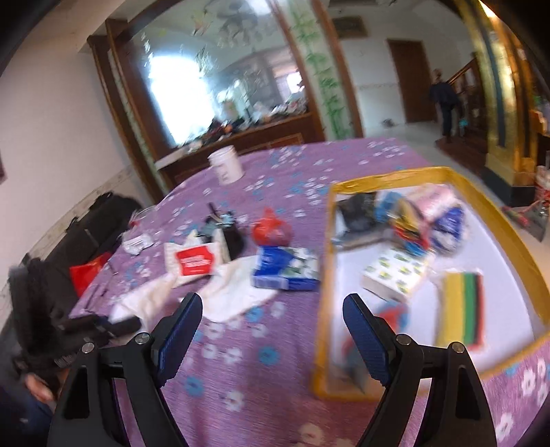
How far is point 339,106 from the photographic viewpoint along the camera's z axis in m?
1.142

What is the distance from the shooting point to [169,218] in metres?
0.590

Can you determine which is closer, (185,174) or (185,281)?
(185,281)

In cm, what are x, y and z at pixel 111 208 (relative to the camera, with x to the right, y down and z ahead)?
(-119.4, -22.1, 123.6)

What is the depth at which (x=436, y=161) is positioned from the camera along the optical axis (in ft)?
6.192

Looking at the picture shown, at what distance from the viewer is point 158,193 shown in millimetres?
1710

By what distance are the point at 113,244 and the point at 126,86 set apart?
1245 millimetres

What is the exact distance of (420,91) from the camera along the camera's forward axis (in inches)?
114.25

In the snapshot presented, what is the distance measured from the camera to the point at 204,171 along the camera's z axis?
29.60 inches

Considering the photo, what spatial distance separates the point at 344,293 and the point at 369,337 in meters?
0.143

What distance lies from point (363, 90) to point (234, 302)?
4.813 m

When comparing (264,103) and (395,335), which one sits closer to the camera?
(395,335)

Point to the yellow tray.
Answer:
(325, 275)

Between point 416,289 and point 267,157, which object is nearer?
point 416,289

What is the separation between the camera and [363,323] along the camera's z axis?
0.279 ft

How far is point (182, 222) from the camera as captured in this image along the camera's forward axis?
0.527 metres

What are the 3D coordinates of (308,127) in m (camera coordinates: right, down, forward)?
(0.223, -0.669, 1.144)

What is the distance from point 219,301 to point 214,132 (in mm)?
1353
